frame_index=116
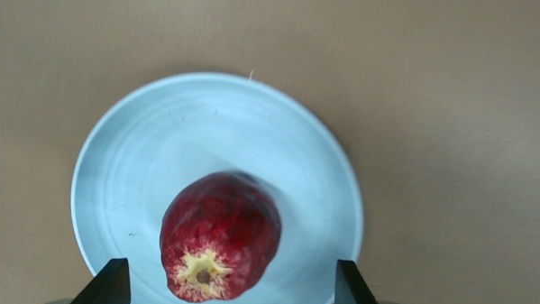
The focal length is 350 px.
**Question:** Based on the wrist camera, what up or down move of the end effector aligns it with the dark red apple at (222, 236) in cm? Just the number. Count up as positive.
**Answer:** +1.7

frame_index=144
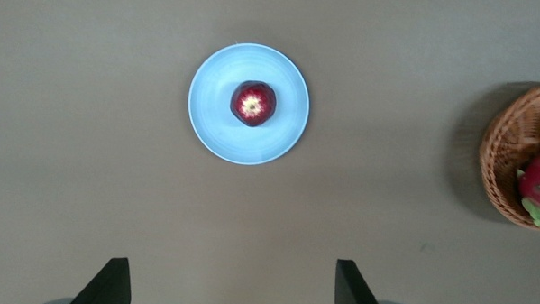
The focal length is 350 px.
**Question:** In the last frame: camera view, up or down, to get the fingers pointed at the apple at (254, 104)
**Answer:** up

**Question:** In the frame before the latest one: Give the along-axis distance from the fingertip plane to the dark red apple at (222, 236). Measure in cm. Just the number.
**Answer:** 1.1

